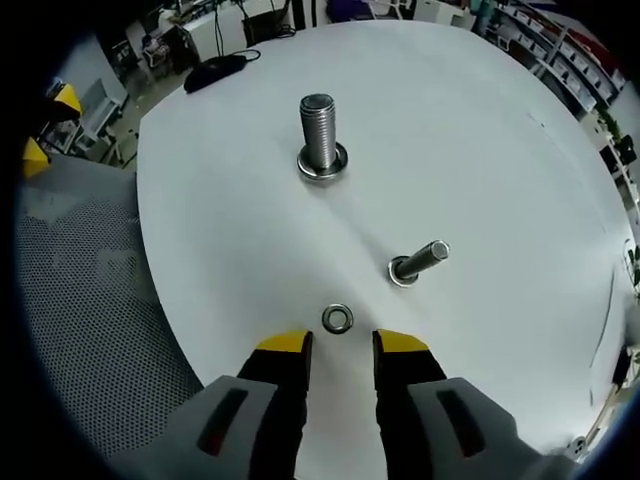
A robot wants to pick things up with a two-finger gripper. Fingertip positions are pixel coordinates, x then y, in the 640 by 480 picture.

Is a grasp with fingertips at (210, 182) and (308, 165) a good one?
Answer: No

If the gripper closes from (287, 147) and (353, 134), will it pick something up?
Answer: Yes

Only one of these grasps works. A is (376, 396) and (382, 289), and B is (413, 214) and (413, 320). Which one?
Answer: B

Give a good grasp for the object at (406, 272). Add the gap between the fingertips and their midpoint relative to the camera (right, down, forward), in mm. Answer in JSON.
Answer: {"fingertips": [[400, 238], [427, 291]], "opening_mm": 31, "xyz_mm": [41, 13, 103]}

